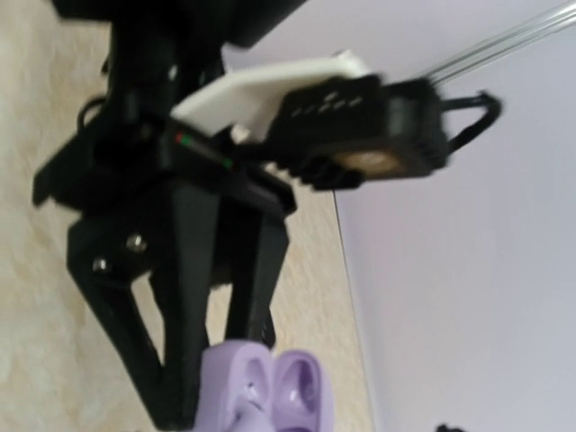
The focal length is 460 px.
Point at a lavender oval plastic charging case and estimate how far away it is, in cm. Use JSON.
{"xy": [253, 391], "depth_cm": 14.2}
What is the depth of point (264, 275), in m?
0.171
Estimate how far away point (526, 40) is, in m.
0.776
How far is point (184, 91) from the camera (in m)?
0.193
